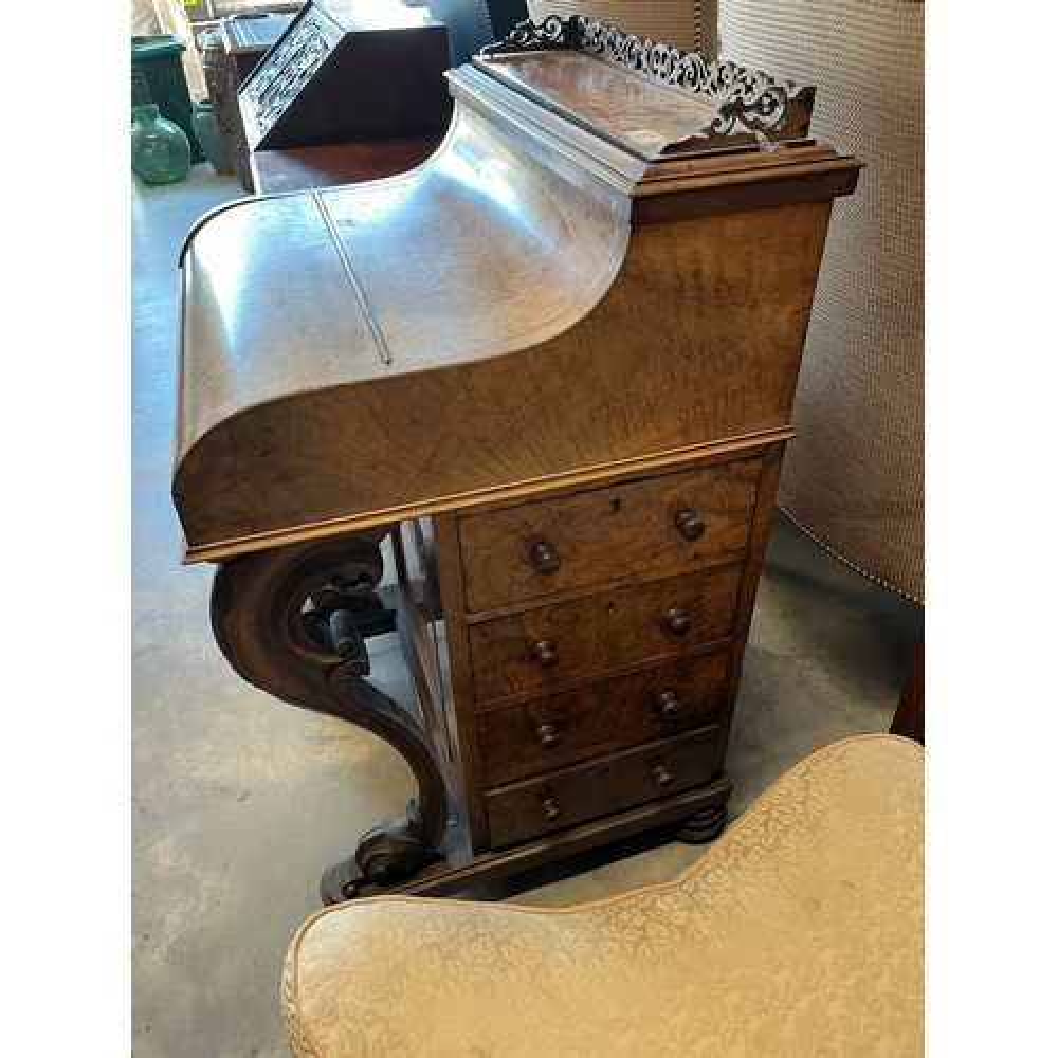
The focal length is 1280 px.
Which object is bigger overall: the antique walnut davenport desk seen at (517, 443) or the wooden drawer front seen at (608, 534)? Answer in a sentence. The antique walnut davenport desk is the larger one.
Determine whether the bank of drawers seen at (604, 644) is narrower than 90 cm. yes
What's the minimum gripper opening that fits around the carved scroll support seen at (326, 673)? (Unit: centimetres) Tell me briefly. Looks like 16 cm.
What's the range from the camera to the wooden drawer front seen at (608, 534)? (Unit: centimetres) Tell me briefly. Approximately 160 cm.
Sanity check: how long is the bank of drawers seen at (604, 644) really? (Unit: centimetres) Tell me briefly. Somewhere around 53 cm.
Distance from the wooden drawer front seen at (608, 534) to the carved scroll support seen at (326, 673)? (Unit: centimetres) Tell me briefly. 39 cm
